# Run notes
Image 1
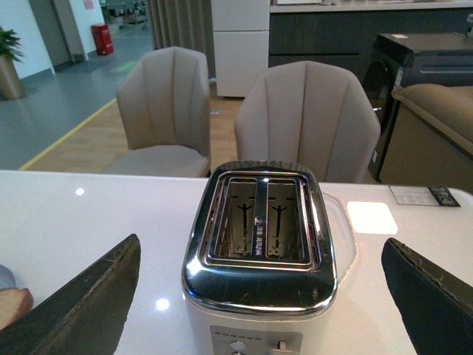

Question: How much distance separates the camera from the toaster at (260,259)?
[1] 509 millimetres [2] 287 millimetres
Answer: 2

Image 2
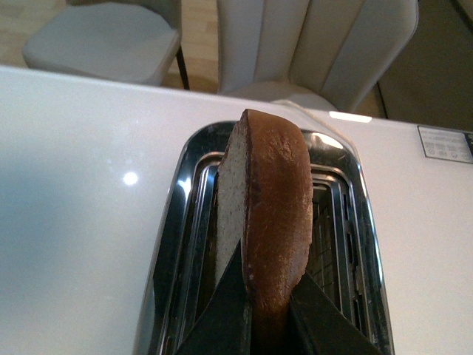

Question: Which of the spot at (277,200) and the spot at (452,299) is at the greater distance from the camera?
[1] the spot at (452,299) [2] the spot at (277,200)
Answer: 1

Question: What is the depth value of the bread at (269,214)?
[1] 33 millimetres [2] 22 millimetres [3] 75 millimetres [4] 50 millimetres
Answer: 3

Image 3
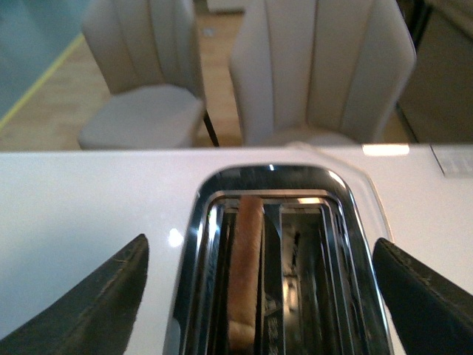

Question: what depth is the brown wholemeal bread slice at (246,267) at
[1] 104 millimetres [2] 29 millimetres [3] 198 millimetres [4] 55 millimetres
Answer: 3

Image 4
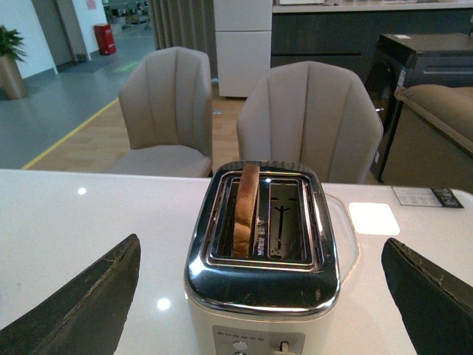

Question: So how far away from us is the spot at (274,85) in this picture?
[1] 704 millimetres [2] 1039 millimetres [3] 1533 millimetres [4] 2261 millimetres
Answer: 2

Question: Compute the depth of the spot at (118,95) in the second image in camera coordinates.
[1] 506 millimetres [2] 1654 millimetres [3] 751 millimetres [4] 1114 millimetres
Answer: 1

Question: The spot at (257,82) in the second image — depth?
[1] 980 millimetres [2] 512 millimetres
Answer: 1

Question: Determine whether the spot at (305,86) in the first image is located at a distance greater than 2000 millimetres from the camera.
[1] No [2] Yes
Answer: 1

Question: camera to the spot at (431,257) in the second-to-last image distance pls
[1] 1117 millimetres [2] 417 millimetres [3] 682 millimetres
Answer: 2

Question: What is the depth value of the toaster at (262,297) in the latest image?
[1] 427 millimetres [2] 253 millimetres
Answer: 2

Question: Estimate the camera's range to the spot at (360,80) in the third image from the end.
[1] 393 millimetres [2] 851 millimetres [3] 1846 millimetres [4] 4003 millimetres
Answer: 2

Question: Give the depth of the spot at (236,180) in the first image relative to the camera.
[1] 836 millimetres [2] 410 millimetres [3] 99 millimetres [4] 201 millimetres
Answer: 2

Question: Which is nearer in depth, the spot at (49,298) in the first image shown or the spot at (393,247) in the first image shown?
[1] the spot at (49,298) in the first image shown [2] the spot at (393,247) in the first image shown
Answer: 1

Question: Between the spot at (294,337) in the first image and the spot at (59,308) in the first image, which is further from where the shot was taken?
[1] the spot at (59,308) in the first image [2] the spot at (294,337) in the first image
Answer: 2

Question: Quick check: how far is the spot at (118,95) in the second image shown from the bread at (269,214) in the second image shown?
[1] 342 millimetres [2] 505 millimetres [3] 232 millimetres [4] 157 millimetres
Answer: 2

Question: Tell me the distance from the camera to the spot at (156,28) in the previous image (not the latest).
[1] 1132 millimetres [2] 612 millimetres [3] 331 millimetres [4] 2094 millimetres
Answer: 1

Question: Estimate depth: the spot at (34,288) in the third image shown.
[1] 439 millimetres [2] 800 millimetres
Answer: 1

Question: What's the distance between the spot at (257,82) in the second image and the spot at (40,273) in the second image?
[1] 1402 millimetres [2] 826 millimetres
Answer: 2

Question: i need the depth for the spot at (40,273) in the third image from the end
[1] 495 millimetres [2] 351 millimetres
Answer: 2

